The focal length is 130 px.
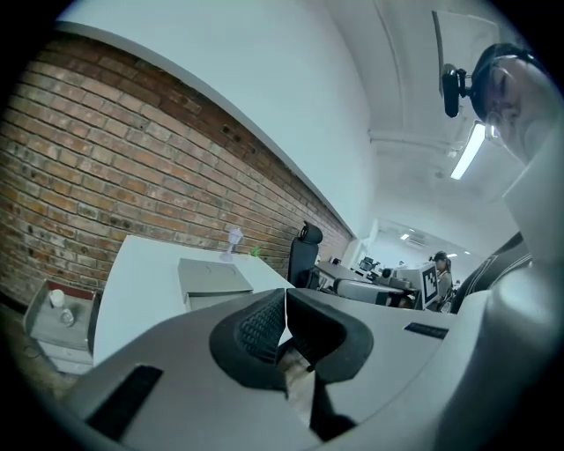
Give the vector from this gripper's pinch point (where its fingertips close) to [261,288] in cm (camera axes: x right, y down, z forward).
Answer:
(-10.7, 23.7, 46.0)

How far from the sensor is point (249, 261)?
81.0 centimetres

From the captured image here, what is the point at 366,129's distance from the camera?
1.402 m

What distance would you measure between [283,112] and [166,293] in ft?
2.945

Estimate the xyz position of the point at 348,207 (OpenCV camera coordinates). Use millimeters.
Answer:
(870, -236, 1655)

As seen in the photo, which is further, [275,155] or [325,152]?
[325,152]

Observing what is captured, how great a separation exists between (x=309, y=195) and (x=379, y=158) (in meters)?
2.232

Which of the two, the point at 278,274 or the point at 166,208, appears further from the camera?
the point at 278,274

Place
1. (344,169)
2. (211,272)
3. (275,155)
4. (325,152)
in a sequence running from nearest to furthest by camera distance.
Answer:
(211,272)
(275,155)
(325,152)
(344,169)

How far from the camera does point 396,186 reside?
248.9cm

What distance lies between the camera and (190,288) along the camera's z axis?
30.5cm

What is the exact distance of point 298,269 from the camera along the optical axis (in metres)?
0.967

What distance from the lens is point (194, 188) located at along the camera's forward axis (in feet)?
1.769

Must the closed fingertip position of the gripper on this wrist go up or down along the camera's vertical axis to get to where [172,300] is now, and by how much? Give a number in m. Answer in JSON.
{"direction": "down", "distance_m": 0.154}

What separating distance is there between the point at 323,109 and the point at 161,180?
108.4 centimetres

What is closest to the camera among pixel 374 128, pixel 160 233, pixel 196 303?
pixel 196 303

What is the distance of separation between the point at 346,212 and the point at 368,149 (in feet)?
3.601

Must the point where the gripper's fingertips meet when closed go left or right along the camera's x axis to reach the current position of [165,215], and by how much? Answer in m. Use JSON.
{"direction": "left", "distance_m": 0.534}

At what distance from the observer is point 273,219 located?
97.5 centimetres

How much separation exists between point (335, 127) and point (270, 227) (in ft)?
3.248

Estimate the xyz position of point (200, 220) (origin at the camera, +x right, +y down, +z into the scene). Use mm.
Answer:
(-417, -23, 609)

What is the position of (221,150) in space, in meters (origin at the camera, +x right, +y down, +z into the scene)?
(-0.299, -0.366, 0.565)

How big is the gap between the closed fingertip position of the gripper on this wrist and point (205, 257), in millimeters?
637

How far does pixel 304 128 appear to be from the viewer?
0.704 metres

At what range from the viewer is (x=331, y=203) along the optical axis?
1256mm

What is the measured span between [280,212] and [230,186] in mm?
440

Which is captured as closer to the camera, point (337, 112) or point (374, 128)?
point (337, 112)
